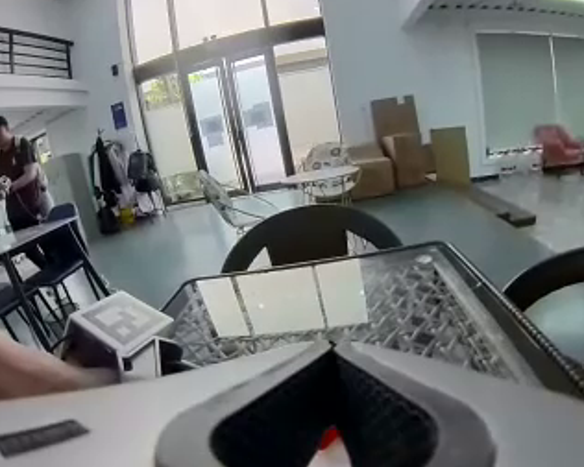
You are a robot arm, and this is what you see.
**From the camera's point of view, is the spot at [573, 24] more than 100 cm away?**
Yes

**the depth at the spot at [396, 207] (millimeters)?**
Roughly 2637 mm

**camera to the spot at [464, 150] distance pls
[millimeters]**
Roughly 3409 mm

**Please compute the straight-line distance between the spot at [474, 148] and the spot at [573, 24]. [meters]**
Roughly 2.919 m

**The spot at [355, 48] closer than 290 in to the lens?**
Yes

